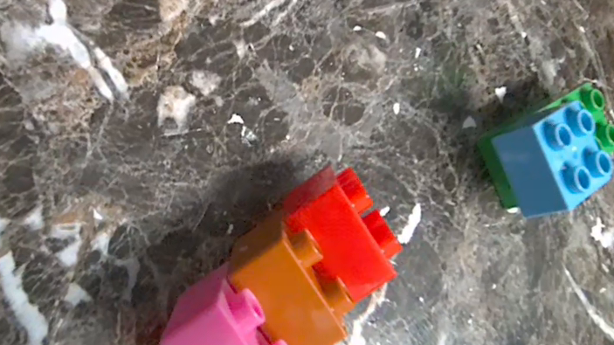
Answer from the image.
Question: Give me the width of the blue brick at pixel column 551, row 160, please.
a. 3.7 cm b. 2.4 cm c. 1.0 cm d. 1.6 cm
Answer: a

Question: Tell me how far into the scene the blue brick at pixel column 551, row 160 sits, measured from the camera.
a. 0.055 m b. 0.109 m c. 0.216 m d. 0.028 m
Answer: c

